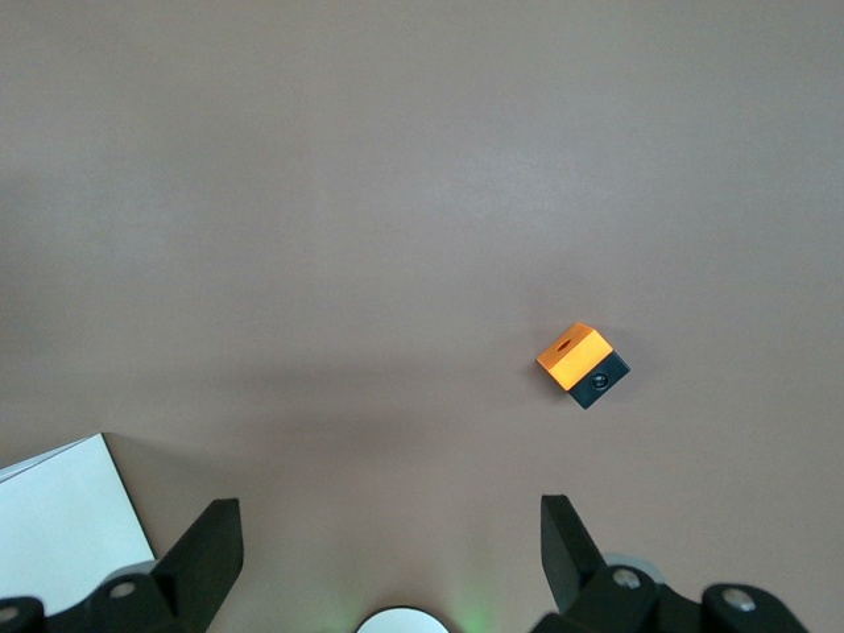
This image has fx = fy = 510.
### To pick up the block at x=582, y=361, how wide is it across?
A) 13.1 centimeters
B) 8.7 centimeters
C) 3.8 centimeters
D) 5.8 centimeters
B

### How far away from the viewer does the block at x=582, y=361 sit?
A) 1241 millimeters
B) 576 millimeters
B

